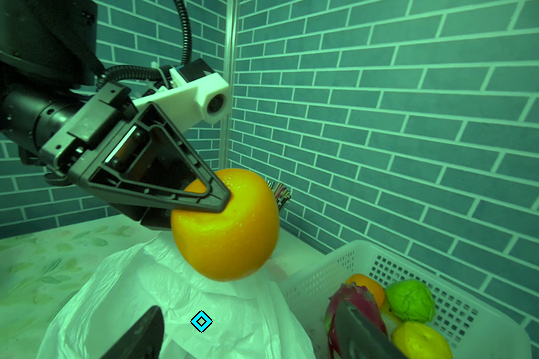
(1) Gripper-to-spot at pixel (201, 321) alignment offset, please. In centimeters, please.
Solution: Needs 4.8 cm to the left and 13.5 cm down to point at the spot at pixel (201, 321).
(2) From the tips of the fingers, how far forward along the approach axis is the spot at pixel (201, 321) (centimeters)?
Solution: 8.7 cm in the pointing direction.
